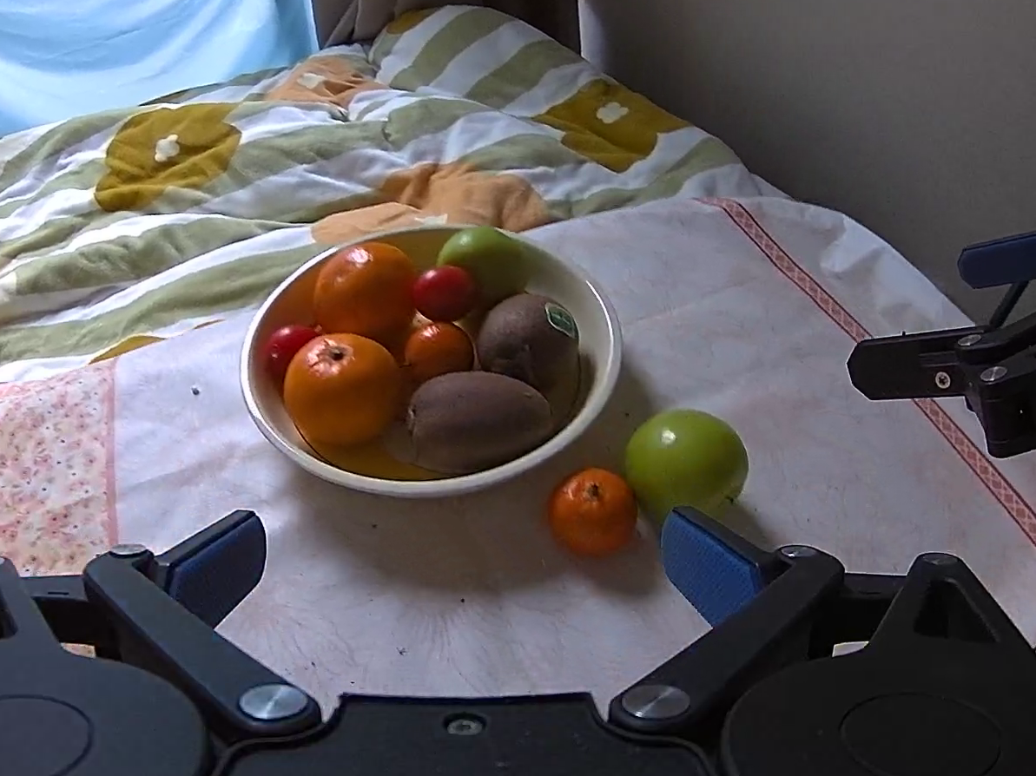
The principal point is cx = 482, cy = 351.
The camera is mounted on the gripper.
Query: Please state where the green apple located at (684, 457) is relative to the camera as three numbers (x, y, z) in millimetres, using axes x right, y down, z forward.
Result: (92, 37, 261)
